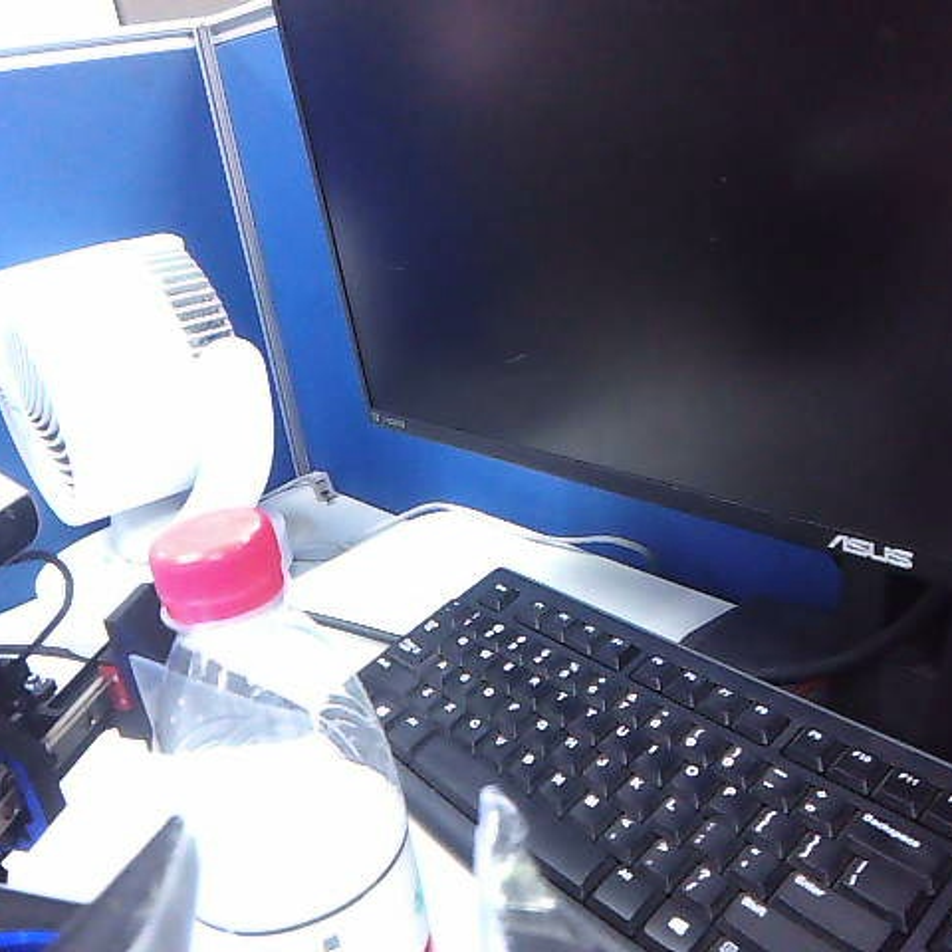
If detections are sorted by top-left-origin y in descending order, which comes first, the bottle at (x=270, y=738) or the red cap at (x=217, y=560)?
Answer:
the bottle
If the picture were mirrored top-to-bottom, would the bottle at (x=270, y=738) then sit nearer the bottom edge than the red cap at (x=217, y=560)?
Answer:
no
